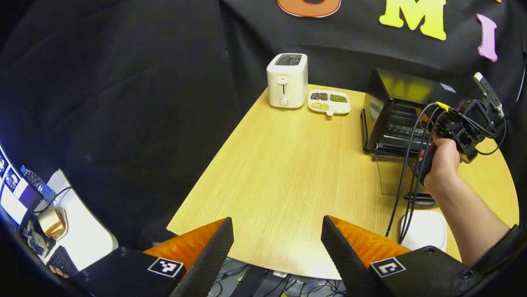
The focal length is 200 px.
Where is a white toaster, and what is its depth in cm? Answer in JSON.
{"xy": [287, 69], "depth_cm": 57.9}
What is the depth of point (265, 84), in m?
0.980
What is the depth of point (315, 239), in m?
0.327
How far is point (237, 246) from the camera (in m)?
0.313
